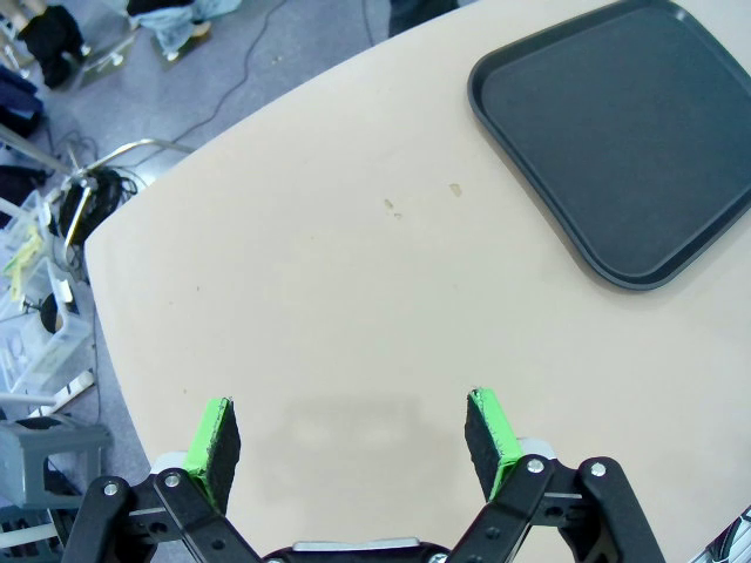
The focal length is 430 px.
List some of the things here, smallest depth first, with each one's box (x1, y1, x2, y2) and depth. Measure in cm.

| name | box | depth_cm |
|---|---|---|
| white power strip | [29, 371, 94, 418] | 131.8 |
| clear plastic bin | [0, 258, 92, 393] | 133.0 |
| clear plastic bin | [0, 191, 54, 291] | 144.4 |
| black cable bundle | [57, 168, 137, 245] | 151.6 |

